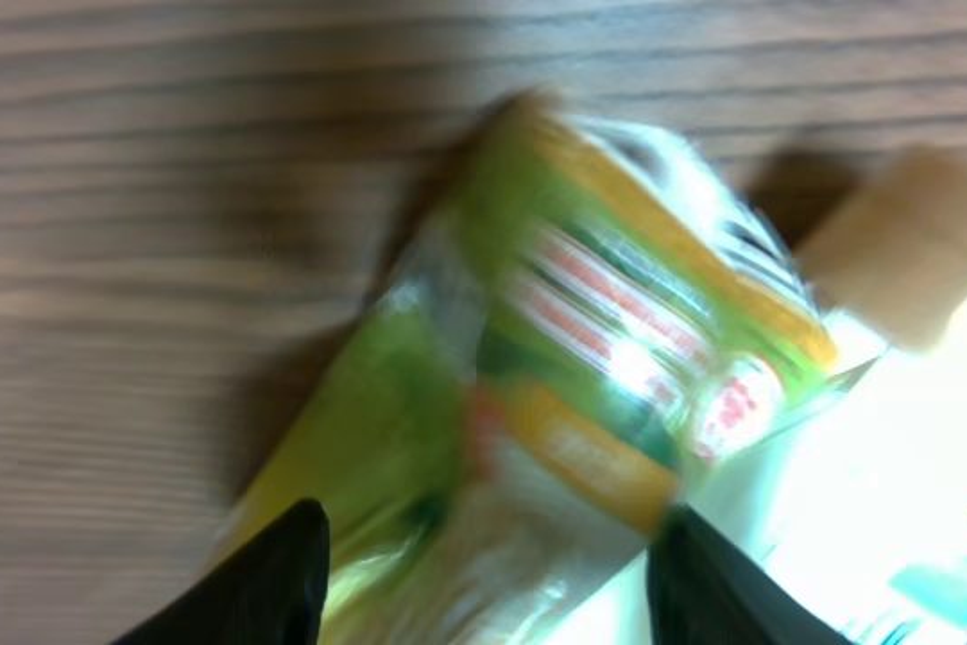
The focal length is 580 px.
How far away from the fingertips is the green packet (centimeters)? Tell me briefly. Close to 3.8 cm.
